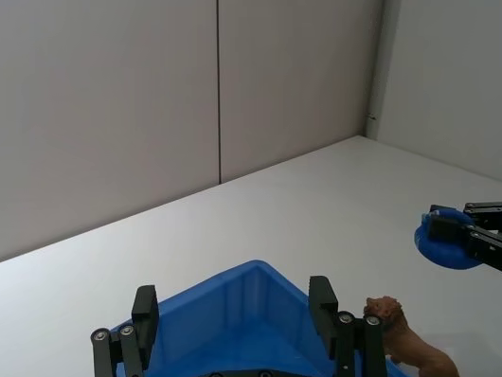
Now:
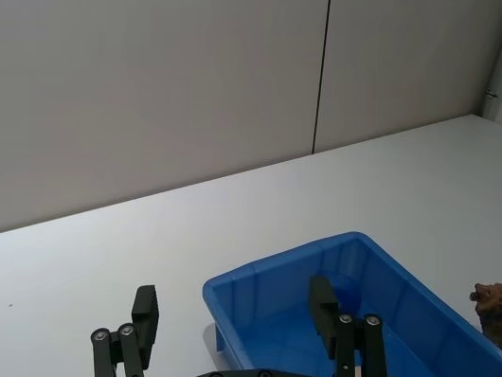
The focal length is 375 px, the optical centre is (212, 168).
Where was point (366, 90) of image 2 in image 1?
[263, 120]
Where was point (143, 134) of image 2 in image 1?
[37, 180]
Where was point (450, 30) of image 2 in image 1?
[330, 63]
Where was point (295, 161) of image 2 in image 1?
[203, 193]
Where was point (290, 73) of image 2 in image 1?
[188, 108]
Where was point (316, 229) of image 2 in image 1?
[224, 260]
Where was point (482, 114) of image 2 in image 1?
[366, 134]
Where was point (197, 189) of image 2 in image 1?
[102, 232]
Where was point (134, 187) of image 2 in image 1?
[32, 237]
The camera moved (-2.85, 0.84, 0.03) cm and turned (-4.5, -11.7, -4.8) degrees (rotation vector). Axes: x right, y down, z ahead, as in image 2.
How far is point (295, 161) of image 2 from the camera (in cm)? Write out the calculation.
Same point in image 1: (203, 193)
Lens distortion: small
Corrected for the turn = (203, 193) rotated by (4.5, 11.7, 4.8) degrees = (279, 166)
Parallax in x = 279 - 295 = -16 px
Pixels from centre = 279 - 212 = 67 px
Depth = (focal length × move right - pixels from centre × move ahead) / parallax = (375 × (-2.85) - 67 × 0.03) / (-16) = (-1068.75 - 2.01) / (-16) = -1070.76 / (-16) = 66.9 cm
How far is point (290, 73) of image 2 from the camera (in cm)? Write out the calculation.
Same point in image 1: (188, 108)
Lens distortion: small
Corrected for the turn = (188, 108) rotated by (4.5, 11.7, 4.8) degrees = (272, 78)
Parallax in x = 272 - 290 = -18 px
Pixels from centre = 272 - 212 = 60 px
Depth = (focal length × move right - pixels from centre × move ahead) / parallax = (375 × (-2.85) - 60 × 0.03) / (-18) = (-1068.75 - 1.8) / (-18) = -1070.55 / (-18) = 59.5 cm
